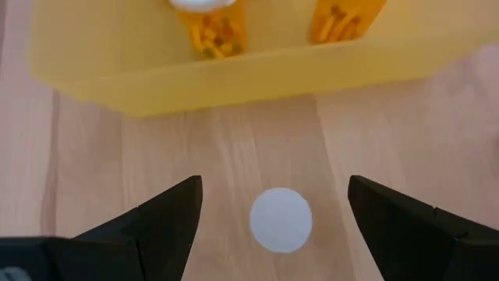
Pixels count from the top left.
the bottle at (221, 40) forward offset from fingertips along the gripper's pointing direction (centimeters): 9
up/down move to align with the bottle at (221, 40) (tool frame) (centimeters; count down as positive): -6
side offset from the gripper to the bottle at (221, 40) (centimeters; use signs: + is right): -3
